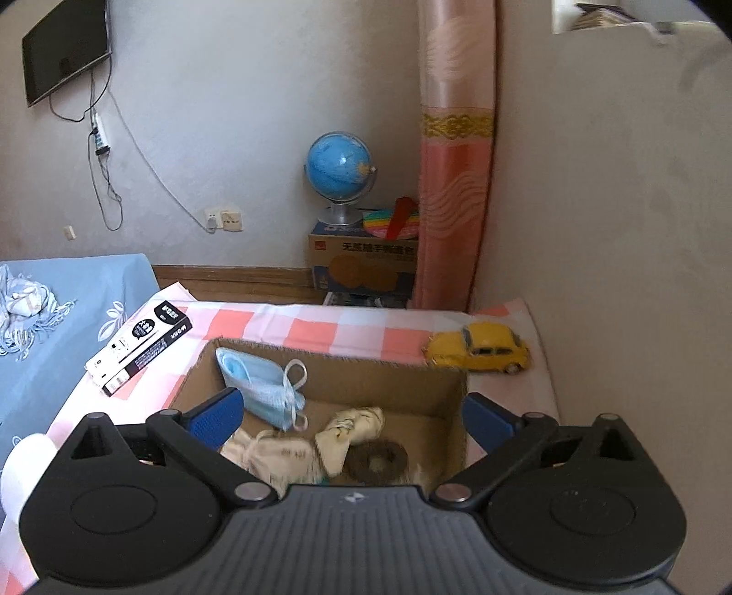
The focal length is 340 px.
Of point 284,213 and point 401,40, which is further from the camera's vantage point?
point 284,213

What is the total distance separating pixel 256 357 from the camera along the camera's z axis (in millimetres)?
289

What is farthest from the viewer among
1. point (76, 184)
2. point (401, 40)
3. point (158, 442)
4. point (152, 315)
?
point (76, 184)

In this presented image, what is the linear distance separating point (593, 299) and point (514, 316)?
0.17 metres

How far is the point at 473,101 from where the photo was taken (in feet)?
1.77

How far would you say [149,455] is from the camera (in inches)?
2.83

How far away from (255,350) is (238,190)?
42.14 inches

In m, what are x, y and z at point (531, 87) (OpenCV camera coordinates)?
(0.257, -0.333, 0.369)

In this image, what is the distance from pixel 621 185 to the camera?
0.20m

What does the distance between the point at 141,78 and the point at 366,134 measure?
927 millimetres

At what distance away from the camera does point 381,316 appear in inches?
16.46

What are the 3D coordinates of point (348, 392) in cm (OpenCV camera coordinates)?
(-0.6, 6.9, 29.9)

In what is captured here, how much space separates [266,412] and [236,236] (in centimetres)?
117.6

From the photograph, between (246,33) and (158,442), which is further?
(246,33)

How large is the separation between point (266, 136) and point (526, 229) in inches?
37.05

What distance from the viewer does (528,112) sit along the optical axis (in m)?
0.40

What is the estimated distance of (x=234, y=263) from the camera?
1394 millimetres

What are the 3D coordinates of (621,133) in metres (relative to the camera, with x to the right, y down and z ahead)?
(0.214, -0.145, 0.183)

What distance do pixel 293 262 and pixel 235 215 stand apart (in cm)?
29.9

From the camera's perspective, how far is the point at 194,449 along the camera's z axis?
68 mm

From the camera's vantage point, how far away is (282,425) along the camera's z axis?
27.9 centimetres

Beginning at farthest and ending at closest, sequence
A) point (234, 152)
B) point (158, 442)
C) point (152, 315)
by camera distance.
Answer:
point (234, 152), point (152, 315), point (158, 442)

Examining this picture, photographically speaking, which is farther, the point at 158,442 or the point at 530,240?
the point at 530,240
